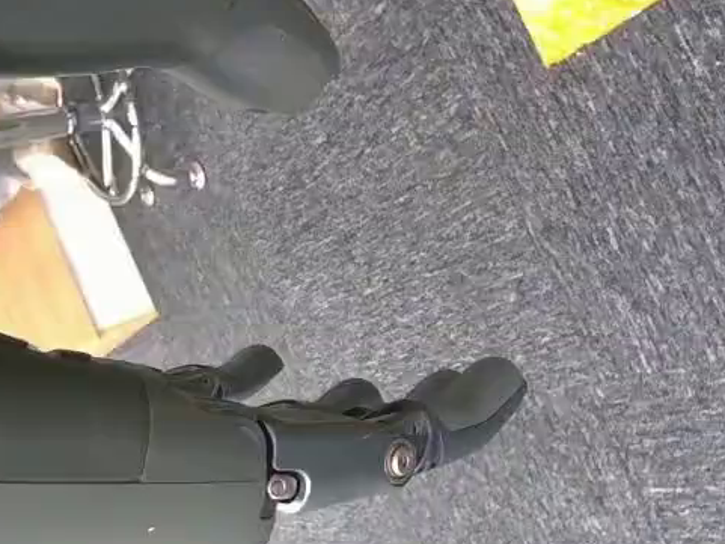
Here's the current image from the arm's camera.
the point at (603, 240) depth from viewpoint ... 68.2cm
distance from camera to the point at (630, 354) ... 70.1cm
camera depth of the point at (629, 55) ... 60.8cm
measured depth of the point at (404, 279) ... 91.1cm
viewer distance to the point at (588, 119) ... 65.4cm
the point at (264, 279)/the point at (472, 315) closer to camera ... the point at (472, 315)
